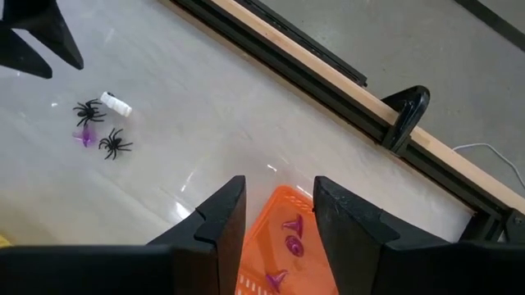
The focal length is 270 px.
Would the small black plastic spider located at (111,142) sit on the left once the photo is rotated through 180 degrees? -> no
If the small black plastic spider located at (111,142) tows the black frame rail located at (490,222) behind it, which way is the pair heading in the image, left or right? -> left
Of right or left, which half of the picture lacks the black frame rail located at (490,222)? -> left
